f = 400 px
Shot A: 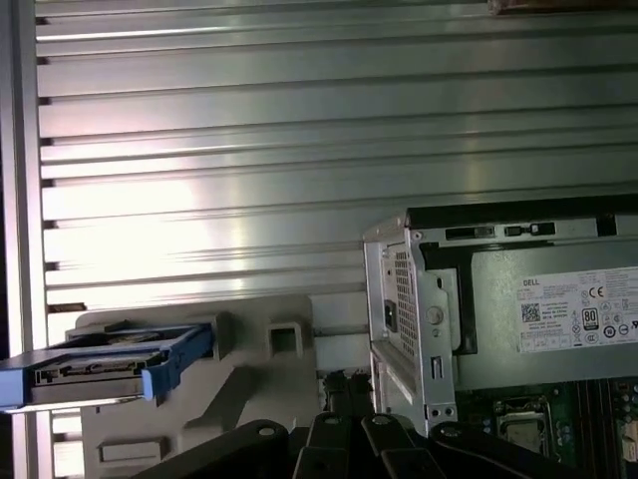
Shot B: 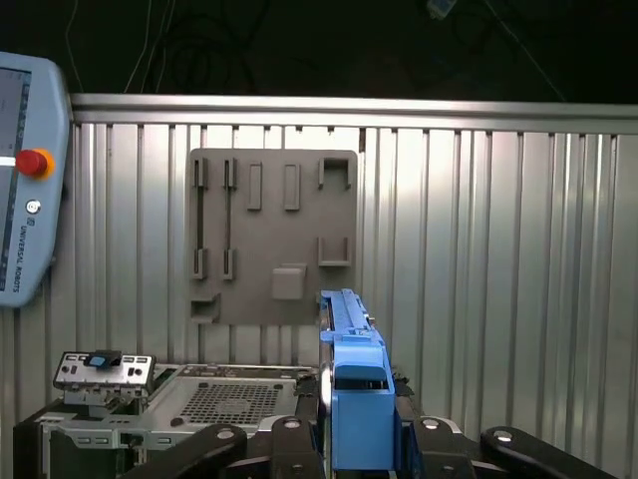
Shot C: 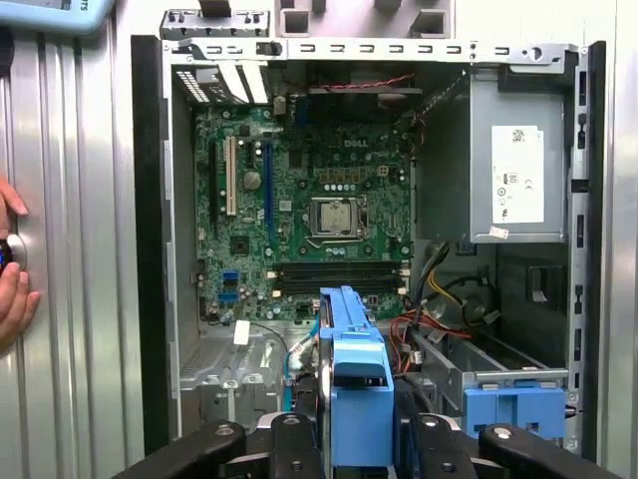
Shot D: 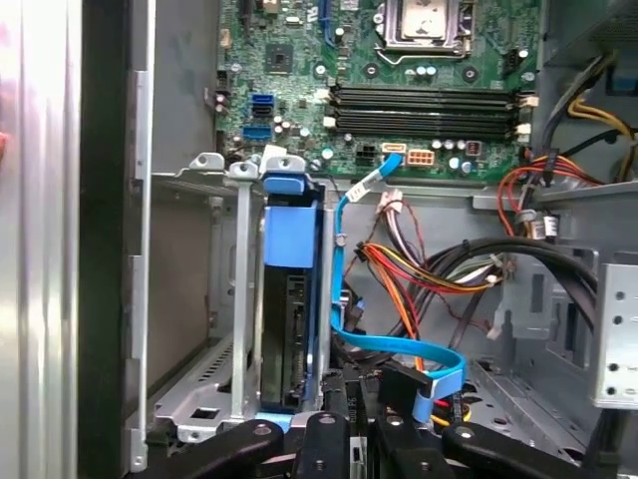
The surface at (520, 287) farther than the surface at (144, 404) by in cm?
It's 9.6 centimetres farther away.
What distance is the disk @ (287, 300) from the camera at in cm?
Around 18.0 centimetres.
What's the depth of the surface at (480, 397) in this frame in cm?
27.0 centimetres from the camera.
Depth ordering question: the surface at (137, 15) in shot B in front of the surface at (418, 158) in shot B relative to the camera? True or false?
false
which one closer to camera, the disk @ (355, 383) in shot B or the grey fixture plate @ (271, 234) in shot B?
It looks like the disk is nearer.
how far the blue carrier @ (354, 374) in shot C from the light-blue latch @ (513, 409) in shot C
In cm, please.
It's about 25.0 centimetres.
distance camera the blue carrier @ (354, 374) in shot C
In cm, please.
Maybe 13.3 centimetres.
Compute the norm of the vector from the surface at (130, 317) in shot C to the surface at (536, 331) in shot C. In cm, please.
Around 44.5 centimetres.
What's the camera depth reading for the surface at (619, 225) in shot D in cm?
The surface at (619, 225) in shot D sits about 20.5 centimetres away.
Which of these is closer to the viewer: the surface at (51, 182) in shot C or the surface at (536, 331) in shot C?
The surface at (536, 331) in shot C is closest.
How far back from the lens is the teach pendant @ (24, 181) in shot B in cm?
45.5 centimetres or so.
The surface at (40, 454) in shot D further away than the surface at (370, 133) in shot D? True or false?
false
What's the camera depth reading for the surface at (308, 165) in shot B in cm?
About 48.5 centimetres from the camera.
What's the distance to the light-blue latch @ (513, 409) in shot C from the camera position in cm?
The light-blue latch @ (513, 409) in shot C sits about 31.6 centimetres away.
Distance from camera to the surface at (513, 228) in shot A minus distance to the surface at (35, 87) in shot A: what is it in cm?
Around -16.5 centimetres, I think.
